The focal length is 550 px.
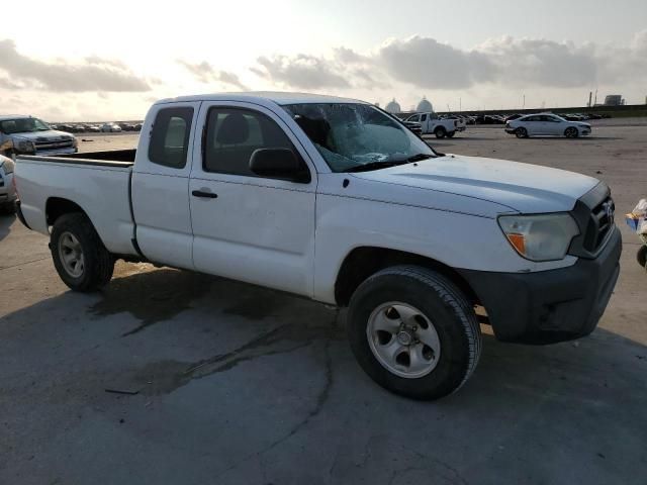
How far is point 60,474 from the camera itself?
8.93 feet

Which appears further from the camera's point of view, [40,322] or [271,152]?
[40,322]

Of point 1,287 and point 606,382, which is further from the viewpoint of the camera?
point 1,287

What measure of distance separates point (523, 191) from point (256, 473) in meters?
2.11

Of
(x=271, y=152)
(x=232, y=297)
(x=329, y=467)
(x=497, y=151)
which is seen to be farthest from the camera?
(x=497, y=151)

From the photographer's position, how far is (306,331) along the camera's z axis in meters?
4.39

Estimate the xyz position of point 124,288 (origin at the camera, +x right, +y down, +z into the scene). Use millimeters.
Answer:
(-2021, 468, 5555)

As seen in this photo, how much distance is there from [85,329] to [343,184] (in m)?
2.59

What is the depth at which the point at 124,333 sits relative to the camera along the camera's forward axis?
441cm

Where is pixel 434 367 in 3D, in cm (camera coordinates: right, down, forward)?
(64, 73, 318)

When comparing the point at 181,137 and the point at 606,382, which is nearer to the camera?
the point at 606,382

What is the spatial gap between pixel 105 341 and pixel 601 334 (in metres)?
3.84

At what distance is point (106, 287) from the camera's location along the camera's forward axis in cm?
559

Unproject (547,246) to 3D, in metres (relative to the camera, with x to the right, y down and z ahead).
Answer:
(1.21, 0.02, 2.96)

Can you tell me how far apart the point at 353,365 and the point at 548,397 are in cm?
126

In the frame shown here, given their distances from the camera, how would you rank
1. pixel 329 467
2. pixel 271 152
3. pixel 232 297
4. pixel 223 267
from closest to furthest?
pixel 329 467 → pixel 271 152 → pixel 223 267 → pixel 232 297

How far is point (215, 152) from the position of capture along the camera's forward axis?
4.12 meters

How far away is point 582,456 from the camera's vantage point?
2768mm

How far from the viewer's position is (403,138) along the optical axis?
4453 millimetres

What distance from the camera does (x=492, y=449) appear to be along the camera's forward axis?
9.34 ft

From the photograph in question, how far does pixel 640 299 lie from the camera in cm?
486

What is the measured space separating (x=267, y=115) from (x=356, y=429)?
2187 mm

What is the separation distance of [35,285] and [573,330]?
515cm
